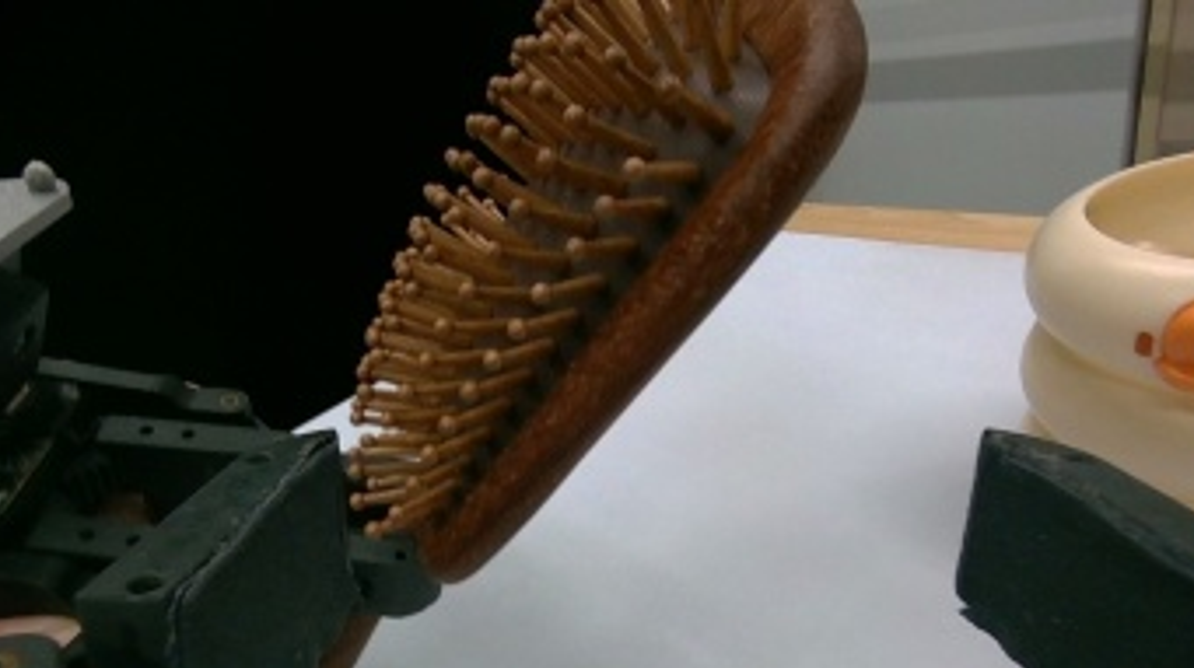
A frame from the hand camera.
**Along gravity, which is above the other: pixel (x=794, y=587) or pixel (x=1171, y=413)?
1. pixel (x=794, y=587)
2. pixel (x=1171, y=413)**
2. pixel (x=1171, y=413)

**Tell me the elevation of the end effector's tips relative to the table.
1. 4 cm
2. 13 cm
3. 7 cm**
2. 13 cm

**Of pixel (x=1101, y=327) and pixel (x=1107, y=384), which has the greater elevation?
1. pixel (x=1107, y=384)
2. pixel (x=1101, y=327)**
2. pixel (x=1101, y=327)

